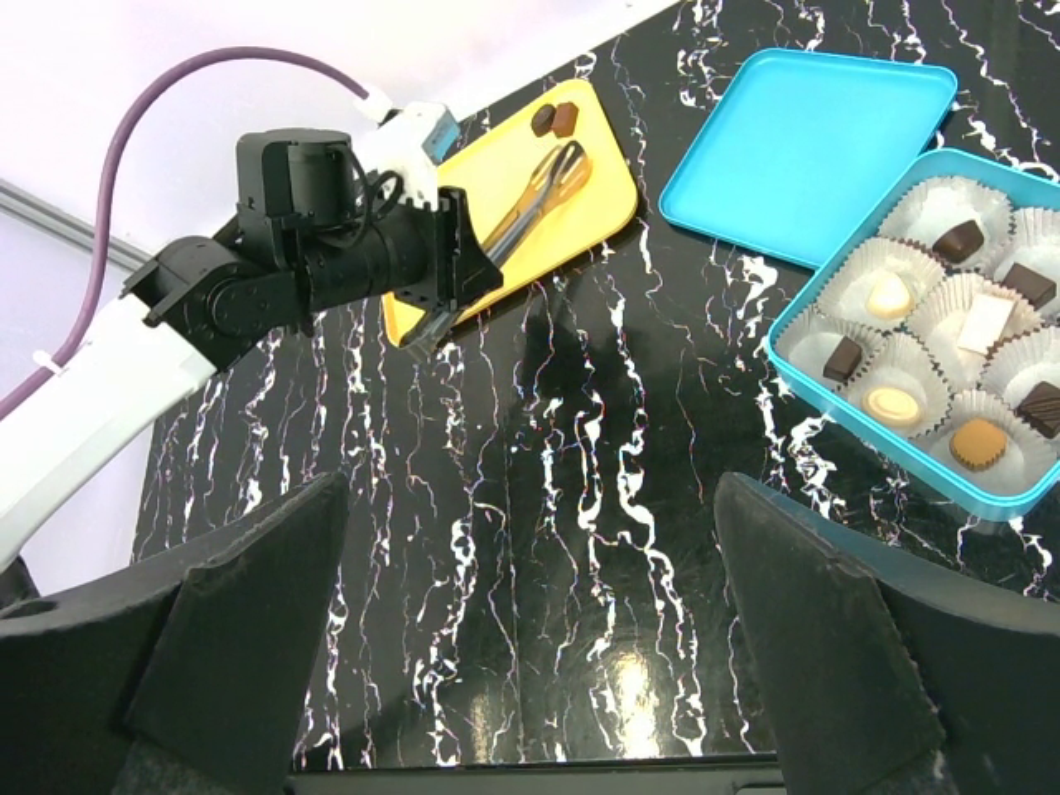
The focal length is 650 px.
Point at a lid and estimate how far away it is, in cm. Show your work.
Location: (812, 133)
Endpoints: (744, 245), (865, 58)
Size in pixels = √((865 − 744)² + (245 − 58)²) = 223 px
Physical size ≈ 19.1 cm
Depth = focal length × physical size / size in pixels = 650 × 19.1 / 223 = 55.7 cm
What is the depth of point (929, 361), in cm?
42.2
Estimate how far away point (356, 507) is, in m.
0.673
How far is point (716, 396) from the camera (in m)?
0.518
